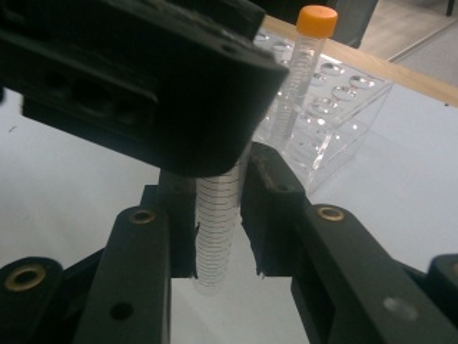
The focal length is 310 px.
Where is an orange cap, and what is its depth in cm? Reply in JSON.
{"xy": [317, 19], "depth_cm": 16.9}
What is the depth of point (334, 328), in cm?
6.5
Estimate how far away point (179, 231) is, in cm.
8.9
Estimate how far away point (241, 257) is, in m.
0.200
